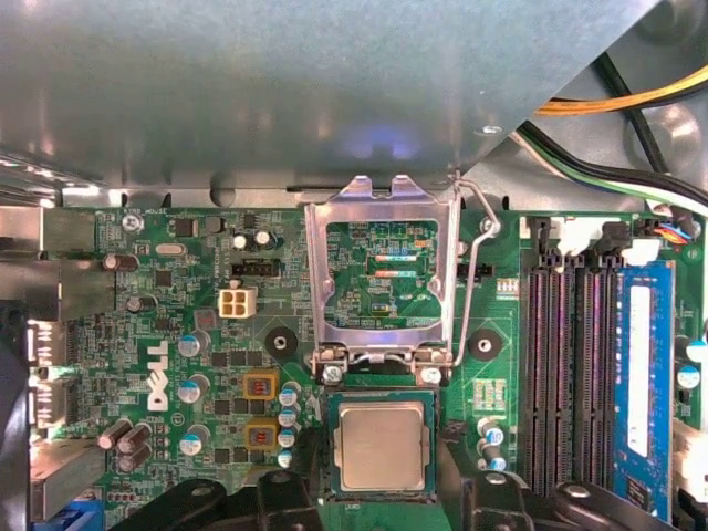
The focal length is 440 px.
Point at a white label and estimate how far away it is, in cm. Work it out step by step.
Position in the image: (639, 293)
Edges: (637, 452), (640, 286)
Apparent size = √((640 − 637)² + (452 − 286)²) = 166 px
Physical size ≈ 5.4 cm
Distance = focal length × physical size / apparent size = 440 × 5.4 / 166 = 14.3 cm
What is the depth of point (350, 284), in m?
0.16
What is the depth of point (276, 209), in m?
0.16
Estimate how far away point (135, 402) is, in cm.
16.4
